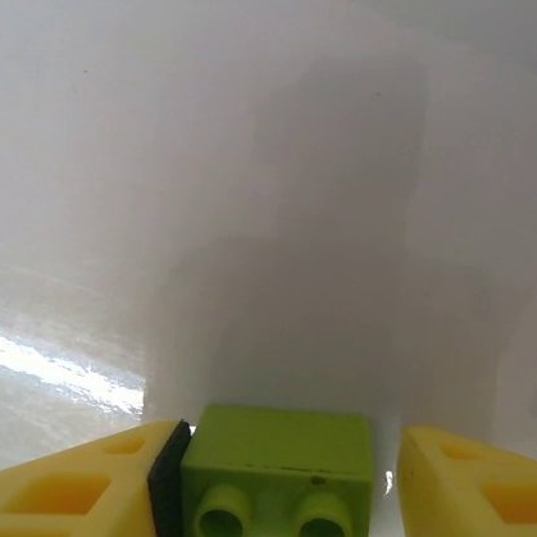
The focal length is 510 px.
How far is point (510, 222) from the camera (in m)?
0.09
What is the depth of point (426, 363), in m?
0.09
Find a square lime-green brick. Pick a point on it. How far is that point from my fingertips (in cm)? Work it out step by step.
Where the fingertips would meet: pixel (294, 445), depth: about 9.4 cm
Square lime-green brick: pixel (277, 482), depth: about 8.1 cm
Ahead = object depth - fingertip depth = 8.1 - 9.4 = -1.3 cm
Right of the fingertips: about -0.3 cm
Down from the fingertips: about 0.1 cm
Distance = sqrt(ahead^2 + right^2 + down^2) = sqrt((-1.3)^2 + (-0.3)^2 + 0.1^2) = 1.3 cm
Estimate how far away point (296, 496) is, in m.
0.08
